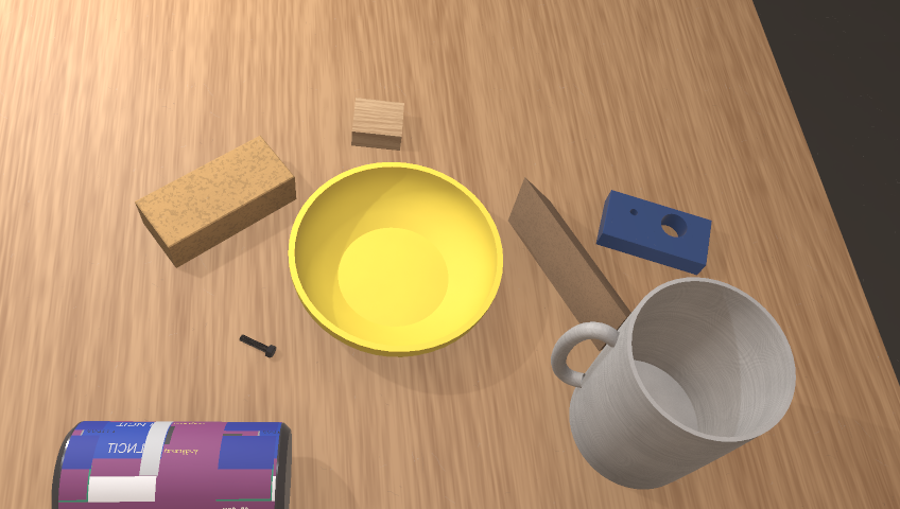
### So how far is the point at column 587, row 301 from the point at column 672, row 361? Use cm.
7.1

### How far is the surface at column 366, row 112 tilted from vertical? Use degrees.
90

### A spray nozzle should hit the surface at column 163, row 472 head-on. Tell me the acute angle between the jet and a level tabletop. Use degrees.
85

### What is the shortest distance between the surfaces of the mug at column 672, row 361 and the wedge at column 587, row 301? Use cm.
0.7

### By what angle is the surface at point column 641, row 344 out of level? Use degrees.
89

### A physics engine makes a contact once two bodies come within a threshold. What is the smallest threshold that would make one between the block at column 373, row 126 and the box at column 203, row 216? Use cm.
6.3

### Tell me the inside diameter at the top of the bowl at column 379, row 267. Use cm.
13.8

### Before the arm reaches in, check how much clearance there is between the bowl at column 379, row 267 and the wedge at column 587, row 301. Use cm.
2.9

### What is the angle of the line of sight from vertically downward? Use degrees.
29

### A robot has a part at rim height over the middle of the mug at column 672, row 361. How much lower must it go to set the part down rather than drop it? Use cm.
12.3

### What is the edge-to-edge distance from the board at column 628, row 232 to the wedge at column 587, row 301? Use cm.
1.0

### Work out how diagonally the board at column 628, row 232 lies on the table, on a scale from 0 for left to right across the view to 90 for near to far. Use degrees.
15

